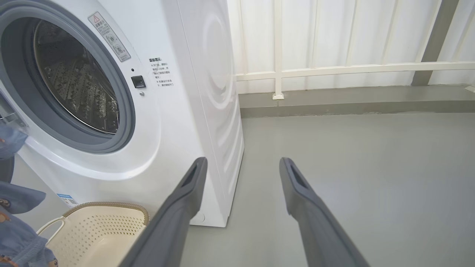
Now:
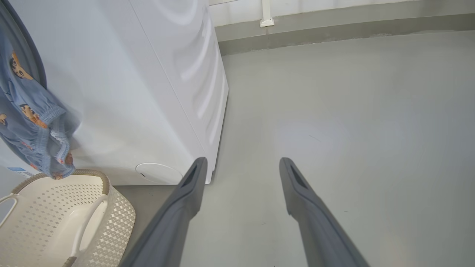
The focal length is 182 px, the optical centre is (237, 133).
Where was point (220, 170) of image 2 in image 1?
[234, 217]
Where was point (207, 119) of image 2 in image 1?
[229, 173]
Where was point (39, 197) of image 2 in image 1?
[80, 223]
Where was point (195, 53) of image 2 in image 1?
[227, 125]
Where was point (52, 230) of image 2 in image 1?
[81, 254]
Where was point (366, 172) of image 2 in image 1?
[357, 230]
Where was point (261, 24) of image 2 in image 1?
[273, 97]
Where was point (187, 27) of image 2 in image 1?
[225, 109]
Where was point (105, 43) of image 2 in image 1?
[186, 126]
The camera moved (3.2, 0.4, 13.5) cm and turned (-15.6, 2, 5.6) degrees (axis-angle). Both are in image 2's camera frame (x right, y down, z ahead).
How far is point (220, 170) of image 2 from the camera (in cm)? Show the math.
In image 1: (234, 217)
Lens distortion: small
Corrected for the turn = (234, 217) rotated by (15.6, -2, -5.6) degrees = (233, 163)
Disparity in x = 233 − 220 = 13 px
Pixels from centre = 233 − 237 = -4 px
Depth = (focal length × move right − pixels from centre × move ahead) ÷ disparity = (182 × 3.2 − (-4) × 13.5) ÷ 13 = (582.4 − (-54)) ÷ 13 = 636.4 ÷ 13 = 49.0 cm
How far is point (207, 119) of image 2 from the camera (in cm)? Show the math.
In image 1: (229, 173)
Lens distortion: small
Corrected for the turn = (229, 173) rotated by (15.6, -2, -5.6) degrees = (224, 124)
Disparity in x = 224 − 207 = 17 px
Pixels from centre = 224 − 237 = -13 px
Depth = (focal length × move right − pixels from centre × move ahead) ÷ disparity = (182 × 3.2 − (-13) × 13.5) ÷ 17 = (582.4 − (-175.5)) ÷ 17 = 757.9 ÷ 17 = 44.6 cm
